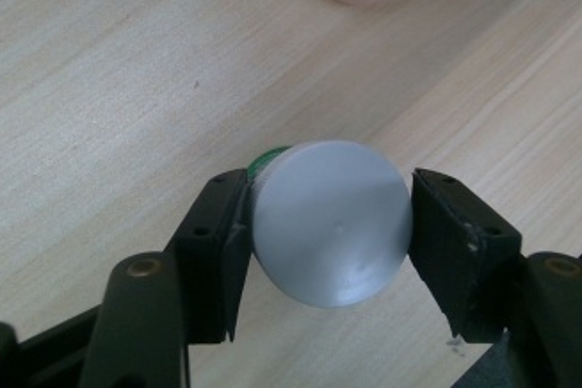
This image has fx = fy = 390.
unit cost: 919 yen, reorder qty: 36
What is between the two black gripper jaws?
an item with a round grey top

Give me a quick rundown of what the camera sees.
A black two-jaw gripper is closed around, or nearly around, an item with a smooth round grey top, with a bit of green showing behind its edge. Below it is a pale surface with wood grain. There's a dark patch in the bottom right corner and something pinkish just cut off at the top edge.

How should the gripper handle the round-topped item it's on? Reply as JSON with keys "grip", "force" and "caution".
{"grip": "keep one jaw on each side of the round item", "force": "light to moderate, just enough to stop slipping", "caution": "keep it upright and avoid twisting the top"}

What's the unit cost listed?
919 yen

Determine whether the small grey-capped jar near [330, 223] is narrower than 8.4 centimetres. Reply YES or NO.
YES

